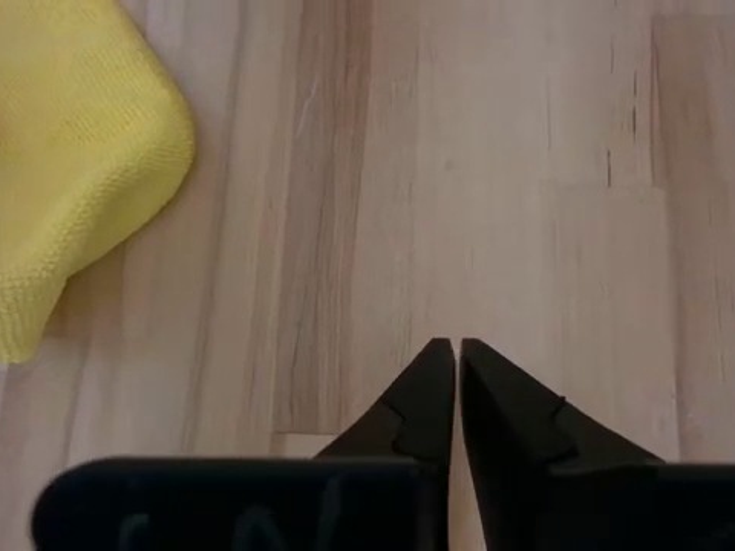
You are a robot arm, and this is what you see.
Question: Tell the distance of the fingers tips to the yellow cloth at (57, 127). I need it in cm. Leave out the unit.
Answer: 15.4

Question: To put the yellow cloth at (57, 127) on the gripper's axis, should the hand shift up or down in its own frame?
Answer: up

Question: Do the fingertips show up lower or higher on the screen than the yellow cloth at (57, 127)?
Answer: lower

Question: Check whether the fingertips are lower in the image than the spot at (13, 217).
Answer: yes

